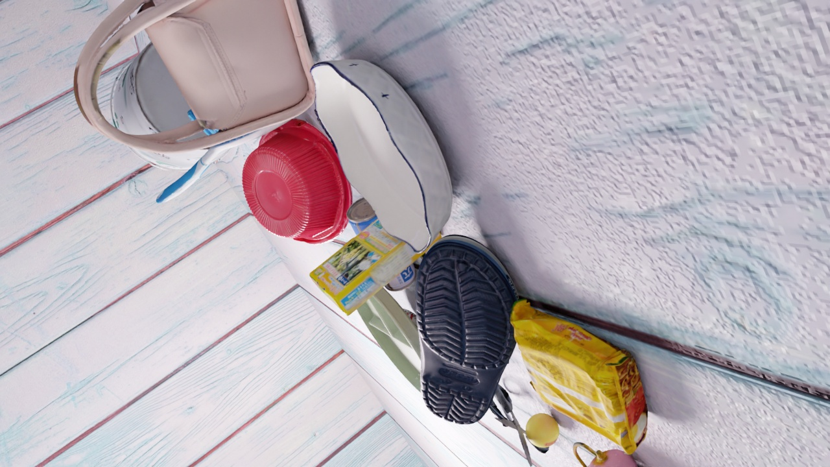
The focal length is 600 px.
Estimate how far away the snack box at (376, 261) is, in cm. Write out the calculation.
Endpoints: (346, 314), (428, 248)
Actual size ≈ 12.0 cm
Size in the image = √((428 - 346)² + (314 - 248)²) = 105 px
Distance from the camera = focal length × actual size / size in the image = 600 × 12.0 / 105 = 68.6 cm
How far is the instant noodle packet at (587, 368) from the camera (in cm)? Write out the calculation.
Endpoints: (514, 333), (647, 415)
Actual size ≈ 13.6 cm
Size in the image = √((647 - 514)² + (415 - 333)²) = 156 px
Distance from the camera = focal length × actual size / size in the image = 600 × 13.6 / 156 = 52.3 cm
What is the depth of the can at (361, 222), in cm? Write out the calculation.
Endpoints: (356, 200), (407, 288)
Actual size ≈ 13.8 cm
Size in the image = √((407 - 356)² + (288 - 200)²) = 102 px
Distance from the camera = focal length × actual size / size in the image = 600 × 13.8 / 102 = 81.2 cm
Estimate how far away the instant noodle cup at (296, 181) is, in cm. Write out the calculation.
Endpoints: (296, 119), (296, 240)
Actual size ≈ 17.4 cm
Size in the image = 240 - 119 = 121 px
Distance from the camera = focal length × actual size / size in the image = 600 × 17.4 / 121 = 86.3 cm
